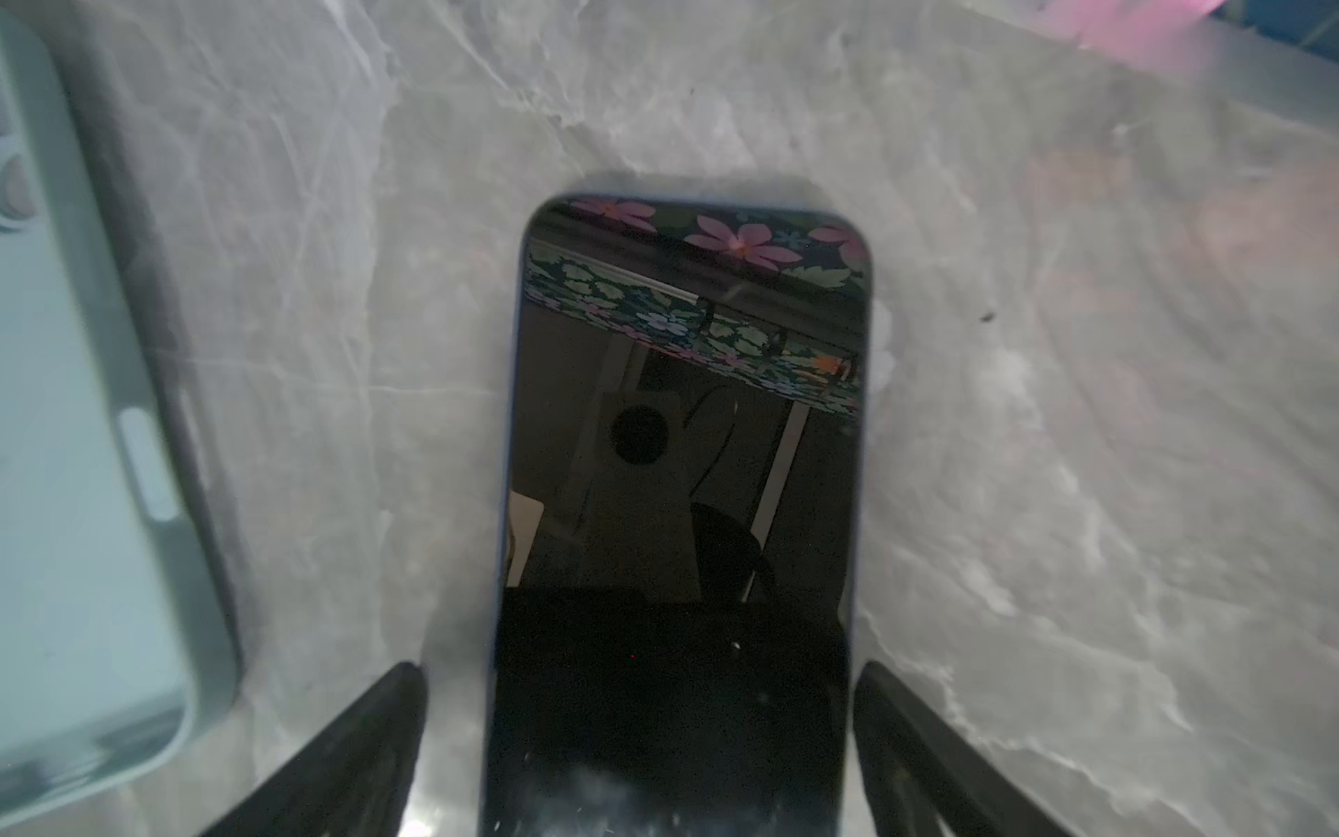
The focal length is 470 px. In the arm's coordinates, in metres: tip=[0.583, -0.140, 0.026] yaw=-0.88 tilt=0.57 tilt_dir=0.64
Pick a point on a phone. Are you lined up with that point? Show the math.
Phone: pixel (667, 719)
Going straight down, the gripper lands at: (637, 691)
Error right in the image: about 0.006 m
Error up in the image: about -0.005 m
Image right, in the arm's axes = (cos(yaw), sin(yaw)) = (cos(-0.88), sin(-0.88)) = (0.637, -0.771)
Image up, in the arm's axes = (-sin(yaw), cos(yaw)) = (0.771, 0.637)
Move = error right * image right + error up * image up = 0.006 * (0.637, -0.771) + (-0.005) * (0.771, 0.637) = (0.000, -0.008) m
New position = tip + move = (0.583, -0.140) + (0.000, -0.008) = (0.583, -0.148) m
Length of the move = sqrt(0.000^2 + (-0.008)^2) = 0.008 m
Lined up (within 0.02 m)? 0.008 < 0.02, so yes
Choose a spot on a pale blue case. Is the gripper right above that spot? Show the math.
Pale blue case: pixel (118, 660)
Going straight down, the gripper lands at: (637, 691)
Error right in the image: about -0.111 m
Error up in the image: about 0.004 m
Image right, in the arm's axes = (cos(yaw), sin(yaw)) = (cos(-0.88), sin(-0.88)) = (0.637, -0.771)
Image up, in the arm's axes = (-sin(yaw), cos(yaw)) = (0.771, 0.637)
Move = error right * image right + error up * image up = -0.111 * (0.637, -0.771) + 0.004 * (0.771, 0.637) = (-0.068, 0.088) m
New position = tip + move = (0.583, -0.140) + (-0.068, 0.088) = (0.515, -0.052) m
Length of the move = sqrt((-0.068)^2 + 0.088^2) = 0.111 m
Lined up (within 0.02 m)? 0.111 >= 0.02, so no
